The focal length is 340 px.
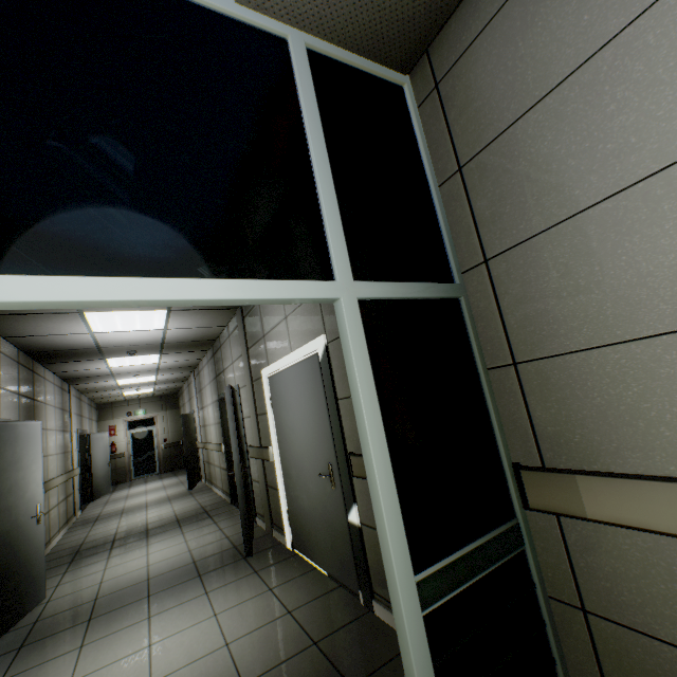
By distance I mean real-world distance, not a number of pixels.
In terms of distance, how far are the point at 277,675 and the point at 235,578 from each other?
1.65 meters

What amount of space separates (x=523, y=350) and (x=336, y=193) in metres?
1.05

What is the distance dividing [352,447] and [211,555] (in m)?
3.02

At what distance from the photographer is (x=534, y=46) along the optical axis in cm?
133

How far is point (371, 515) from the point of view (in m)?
2.54

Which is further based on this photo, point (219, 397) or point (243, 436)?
point (219, 397)

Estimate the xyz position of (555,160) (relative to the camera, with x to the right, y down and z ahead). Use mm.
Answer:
(828, -679, 1290)

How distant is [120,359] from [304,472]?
18.2ft

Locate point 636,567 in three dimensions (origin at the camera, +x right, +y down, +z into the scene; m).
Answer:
(1.02, 0.79, 1.16)

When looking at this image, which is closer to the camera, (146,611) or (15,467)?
(146,611)

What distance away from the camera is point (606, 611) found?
1250 millimetres

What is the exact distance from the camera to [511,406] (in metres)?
1.52

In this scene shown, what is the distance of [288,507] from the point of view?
4035 millimetres

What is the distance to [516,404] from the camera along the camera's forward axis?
1.49 meters

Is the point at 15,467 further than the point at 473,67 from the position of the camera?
Yes

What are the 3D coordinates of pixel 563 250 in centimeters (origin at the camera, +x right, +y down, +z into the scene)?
(86, -34, 129)

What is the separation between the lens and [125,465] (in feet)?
45.4

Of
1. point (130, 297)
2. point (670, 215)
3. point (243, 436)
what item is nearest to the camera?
point (130, 297)

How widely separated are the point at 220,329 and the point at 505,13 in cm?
579

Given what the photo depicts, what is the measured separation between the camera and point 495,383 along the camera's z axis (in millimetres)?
1575

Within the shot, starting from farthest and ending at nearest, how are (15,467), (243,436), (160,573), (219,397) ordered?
(219,397) → (243,436) → (160,573) → (15,467)

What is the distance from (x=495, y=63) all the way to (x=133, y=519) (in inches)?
352

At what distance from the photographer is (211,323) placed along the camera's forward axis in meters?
5.78
